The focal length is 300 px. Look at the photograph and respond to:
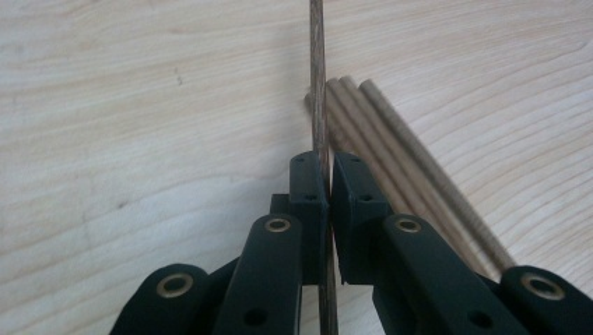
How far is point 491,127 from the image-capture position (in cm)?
15.8

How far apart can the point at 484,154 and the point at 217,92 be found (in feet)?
0.459

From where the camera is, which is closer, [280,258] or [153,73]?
[280,258]

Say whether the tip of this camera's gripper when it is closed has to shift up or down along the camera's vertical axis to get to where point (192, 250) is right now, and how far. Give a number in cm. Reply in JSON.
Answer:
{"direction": "down", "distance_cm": 2.7}

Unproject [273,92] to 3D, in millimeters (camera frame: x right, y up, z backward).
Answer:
(-11, 39, -161)

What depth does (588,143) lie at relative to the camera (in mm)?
157

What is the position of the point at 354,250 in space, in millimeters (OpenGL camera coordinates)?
(16, -22, -80)

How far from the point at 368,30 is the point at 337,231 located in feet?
0.474

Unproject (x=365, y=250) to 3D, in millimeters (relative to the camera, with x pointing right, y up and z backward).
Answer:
(19, -22, -80)

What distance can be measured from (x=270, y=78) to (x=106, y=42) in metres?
0.096

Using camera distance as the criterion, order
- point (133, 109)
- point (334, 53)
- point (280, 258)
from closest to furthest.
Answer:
point (280, 258) → point (133, 109) → point (334, 53)

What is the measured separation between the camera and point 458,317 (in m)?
0.047

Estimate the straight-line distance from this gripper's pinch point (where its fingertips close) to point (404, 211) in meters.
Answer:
0.044

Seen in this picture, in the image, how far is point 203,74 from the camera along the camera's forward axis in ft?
0.536

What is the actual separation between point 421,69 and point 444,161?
60 millimetres

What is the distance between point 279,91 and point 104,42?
0.105 m

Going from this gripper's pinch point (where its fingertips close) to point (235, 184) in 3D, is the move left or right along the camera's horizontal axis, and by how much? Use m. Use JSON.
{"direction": "left", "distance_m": 0.037}

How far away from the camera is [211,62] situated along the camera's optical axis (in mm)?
168

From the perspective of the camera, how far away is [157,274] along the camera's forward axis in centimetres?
6.1

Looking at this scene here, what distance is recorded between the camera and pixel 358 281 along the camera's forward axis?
0.270 feet

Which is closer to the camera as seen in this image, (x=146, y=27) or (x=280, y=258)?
(x=280, y=258)

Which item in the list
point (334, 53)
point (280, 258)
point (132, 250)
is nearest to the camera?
point (280, 258)

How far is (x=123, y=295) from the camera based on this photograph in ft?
0.374

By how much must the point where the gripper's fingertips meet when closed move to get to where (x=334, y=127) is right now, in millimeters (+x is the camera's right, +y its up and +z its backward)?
(9, 26, -34)

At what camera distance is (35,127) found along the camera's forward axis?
0.144m

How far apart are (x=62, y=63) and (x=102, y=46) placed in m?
0.022

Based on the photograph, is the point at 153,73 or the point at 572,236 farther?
the point at 153,73
